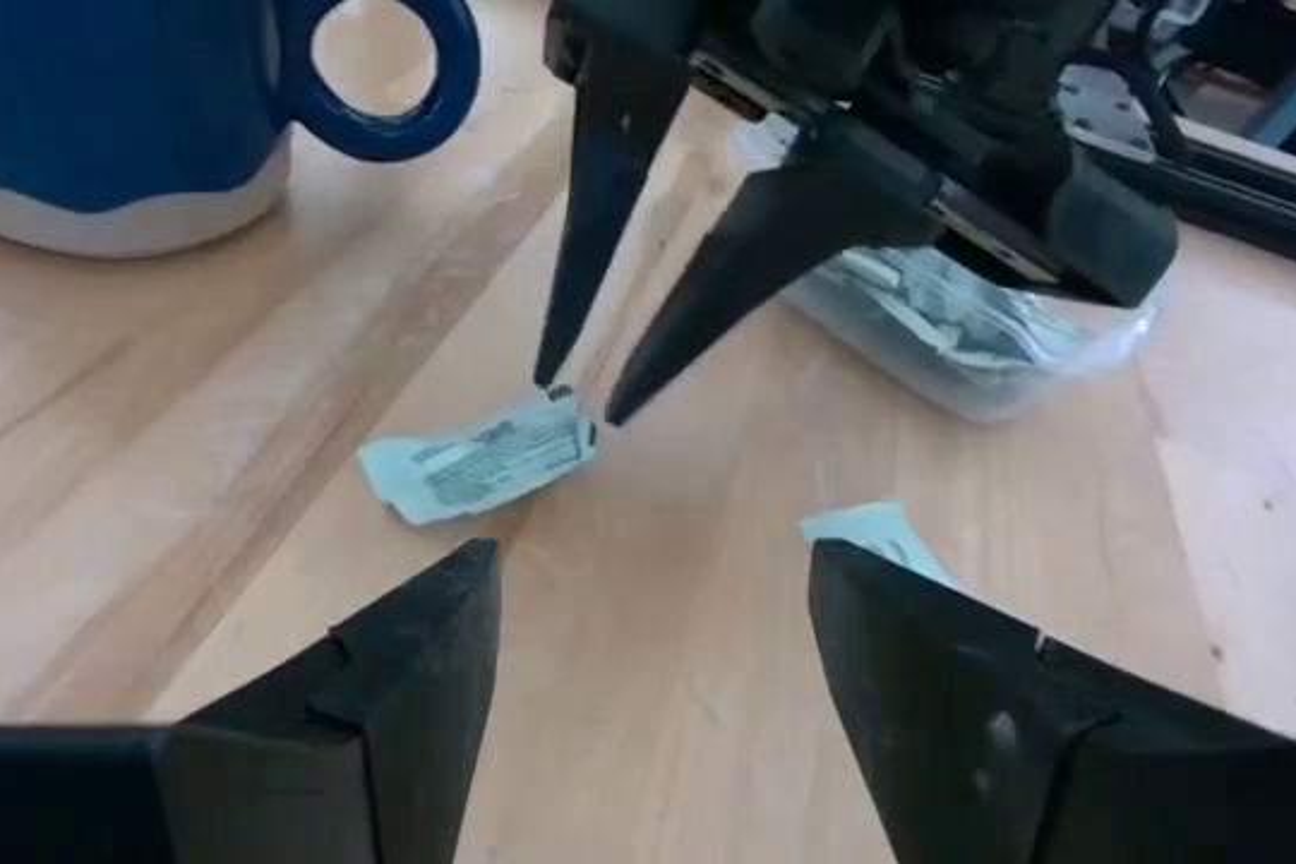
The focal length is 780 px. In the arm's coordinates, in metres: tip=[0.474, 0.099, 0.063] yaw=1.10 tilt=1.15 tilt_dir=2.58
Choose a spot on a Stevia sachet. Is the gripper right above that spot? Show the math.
Stevia sachet: pixel (478, 464)
Spot straight below the gripper: (560, 763)
Offset right in the image ≈ -0.025 m
Offset up in the image ≈ 0.070 m
Image right, in the arm's axes = (cos(yaw), sin(yaw)) = (cos(1.10), sin(1.10)) = (0.454, 0.891)
Image up, in the arm's axes = (-sin(yaw), cos(yaw)) = (-0.891, 0.454)
Move = offset right * image right + offset up * image up = -0.025 * (0.454, 0.891) + 0.070 * (-0.891, 0.454) = (-0.074, 0.010) m
Goal = tip + move = (0.474, 0.099) + (-0.074, 0.010) = (0.400, 0.109) m
Distance to move = sqrt((-0.074)^2 + 0.010^2) = 0.075 m
Lined up (within 0.02 m)? 0.075 >= 0.02, so no
